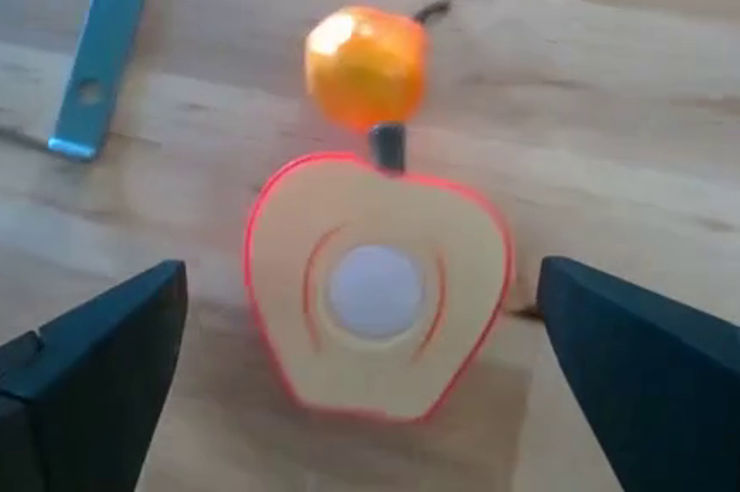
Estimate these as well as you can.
1. Which one would leave more free room on a small plate if set down on it, the halved apple at (379, 289) or the small orange fruit at (365, 66)? Return JSON.
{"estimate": "the small orange fruit"}
2. Would it be a mistake to say the halved apple at (379, 289) is bigger than the small orange fruit at (365, 66)? Return JSON.
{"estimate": "no"}
